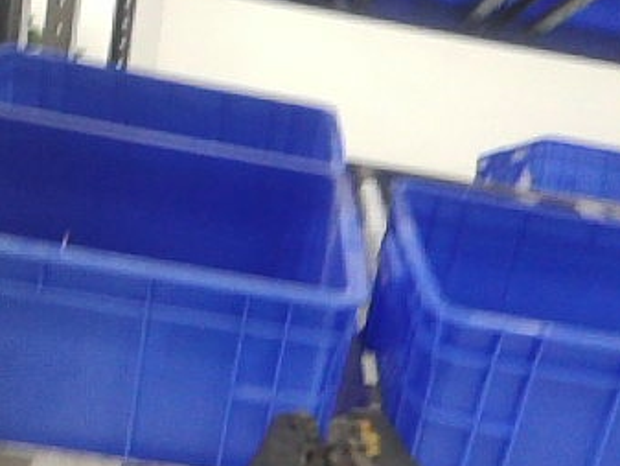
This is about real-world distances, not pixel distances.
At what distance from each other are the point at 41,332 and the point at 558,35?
1.926 metres

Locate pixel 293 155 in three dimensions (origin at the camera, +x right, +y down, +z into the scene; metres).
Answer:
(-0.021, -0.098, 1.151)

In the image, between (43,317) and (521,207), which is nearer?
(43,317)

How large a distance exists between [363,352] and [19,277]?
0.387 meters

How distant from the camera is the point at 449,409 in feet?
2.027

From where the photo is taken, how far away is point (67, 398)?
607 millimetres

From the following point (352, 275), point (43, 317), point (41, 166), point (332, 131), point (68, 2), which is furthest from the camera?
point (68, 2)

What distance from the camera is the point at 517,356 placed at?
1.975 feet

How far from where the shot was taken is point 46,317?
58.8 centimetres

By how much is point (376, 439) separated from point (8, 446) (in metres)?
0.562

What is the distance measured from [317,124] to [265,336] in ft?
1.933

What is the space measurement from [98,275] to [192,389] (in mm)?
100

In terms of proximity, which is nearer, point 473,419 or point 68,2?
point 473,419

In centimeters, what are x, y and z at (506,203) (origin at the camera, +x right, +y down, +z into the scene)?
(19.0, -2.8, 87.6)

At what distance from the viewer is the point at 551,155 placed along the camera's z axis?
181.2 centimetres

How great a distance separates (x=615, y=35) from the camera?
2.233m

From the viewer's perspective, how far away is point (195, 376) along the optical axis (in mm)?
603

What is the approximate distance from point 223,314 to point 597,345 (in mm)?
248

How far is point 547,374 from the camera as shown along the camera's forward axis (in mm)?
608

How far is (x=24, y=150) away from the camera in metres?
0.864

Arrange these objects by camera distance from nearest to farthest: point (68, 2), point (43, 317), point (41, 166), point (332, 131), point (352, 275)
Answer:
point (43, 317) < point (352, 275) < point (41, 166) < point (332, 131) < point (68, 2)

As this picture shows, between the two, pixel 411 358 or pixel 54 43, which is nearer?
pixel 411 358

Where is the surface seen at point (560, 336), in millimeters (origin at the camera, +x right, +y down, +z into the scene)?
(165, 68, 594)
